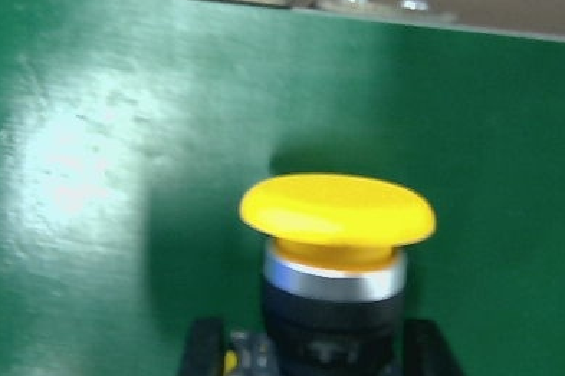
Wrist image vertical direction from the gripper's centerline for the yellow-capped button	up
